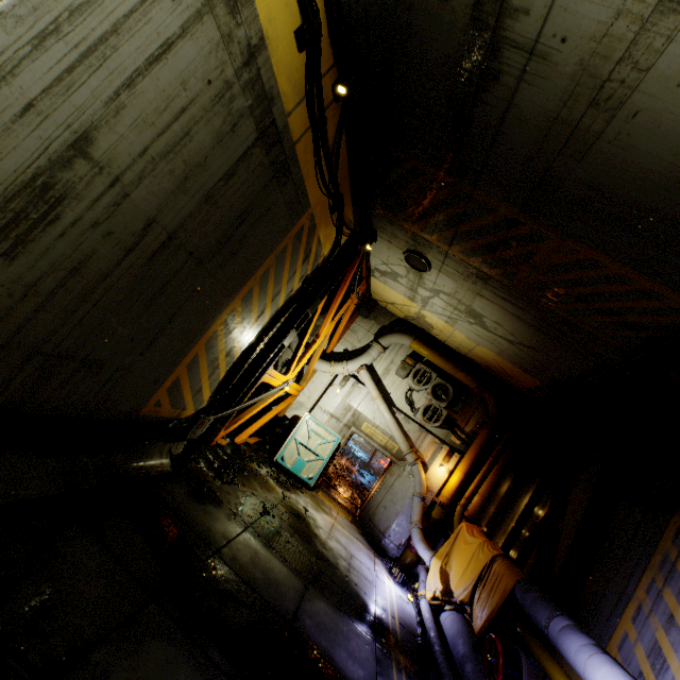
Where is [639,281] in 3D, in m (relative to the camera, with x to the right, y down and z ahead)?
(4.60, -0.91, 5.23)

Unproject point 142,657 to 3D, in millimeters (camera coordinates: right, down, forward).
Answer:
(-1817, 2924, 3135)

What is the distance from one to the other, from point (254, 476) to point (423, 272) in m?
7.20

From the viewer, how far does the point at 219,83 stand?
10.8 ft

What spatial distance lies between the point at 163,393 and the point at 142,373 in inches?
31.6

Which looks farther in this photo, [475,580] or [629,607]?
[475,580]

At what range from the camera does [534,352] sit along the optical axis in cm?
912

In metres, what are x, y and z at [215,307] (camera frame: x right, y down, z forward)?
(-1.96, -0.51, 5.33)

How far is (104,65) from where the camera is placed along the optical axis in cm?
249

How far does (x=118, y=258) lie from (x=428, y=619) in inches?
372

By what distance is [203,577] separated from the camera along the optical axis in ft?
15.0

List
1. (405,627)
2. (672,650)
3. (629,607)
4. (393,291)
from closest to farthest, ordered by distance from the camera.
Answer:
(672,650) → (629,607) → (405,627) → (393,291)

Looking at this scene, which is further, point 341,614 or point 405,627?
point 405,627

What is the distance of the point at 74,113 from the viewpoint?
8.21 feet

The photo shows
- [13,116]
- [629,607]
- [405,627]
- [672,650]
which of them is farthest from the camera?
[405,627]

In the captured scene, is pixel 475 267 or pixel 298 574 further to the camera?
pixel 475 267

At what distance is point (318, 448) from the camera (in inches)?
472

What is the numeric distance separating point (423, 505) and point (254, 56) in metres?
11.9

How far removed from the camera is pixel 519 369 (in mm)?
10664

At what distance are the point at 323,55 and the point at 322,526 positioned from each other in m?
10.1

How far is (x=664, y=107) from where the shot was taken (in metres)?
3.38

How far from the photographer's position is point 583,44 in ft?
11.0

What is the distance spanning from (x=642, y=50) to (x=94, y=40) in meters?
4.61
